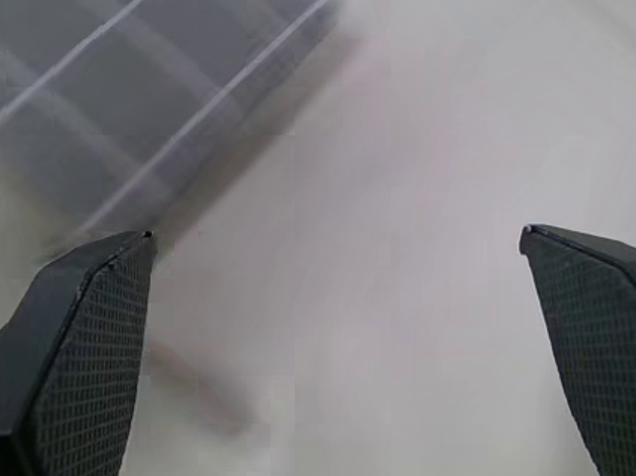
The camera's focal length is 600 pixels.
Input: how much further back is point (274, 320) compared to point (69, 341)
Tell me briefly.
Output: 0.103 m farther.
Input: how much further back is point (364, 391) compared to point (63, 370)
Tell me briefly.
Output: 0.101 m farther.
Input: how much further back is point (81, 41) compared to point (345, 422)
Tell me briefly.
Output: 0.025 m farther.
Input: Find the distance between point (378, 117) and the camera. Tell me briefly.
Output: Close to 0.207 m.
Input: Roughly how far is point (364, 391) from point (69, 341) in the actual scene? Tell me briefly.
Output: That's roughly 0.111 m.
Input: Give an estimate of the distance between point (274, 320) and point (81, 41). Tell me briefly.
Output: Best guess: 0.109 m.
